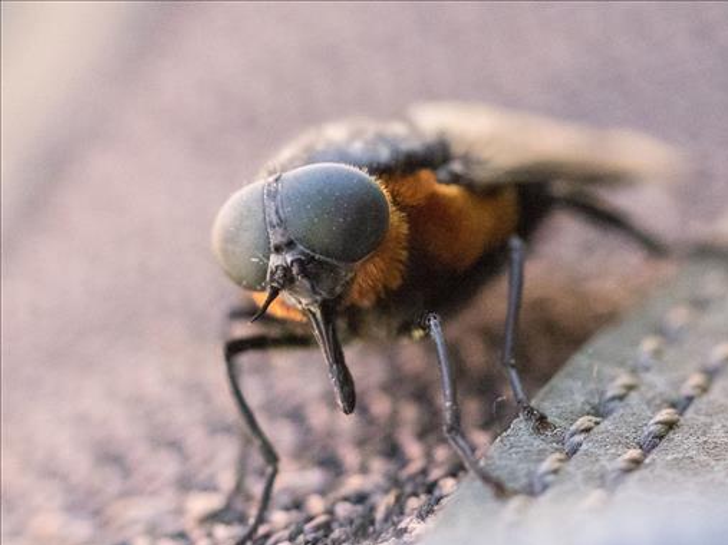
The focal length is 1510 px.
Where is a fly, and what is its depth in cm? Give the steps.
Pixel: (411, 235)
Opposite edges: (226, 343), (656, 141)
Size in pixels = √((656 - 226)² + (343 - 141)²) = 475 px
Actual size ≈ 1.2 cm
Distance = focal length × actual size / size in pixels = 1510 × 1.2 / 475 = 3.8 cm
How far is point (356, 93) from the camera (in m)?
0.058
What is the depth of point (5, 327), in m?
0.051
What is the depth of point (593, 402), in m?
0.034
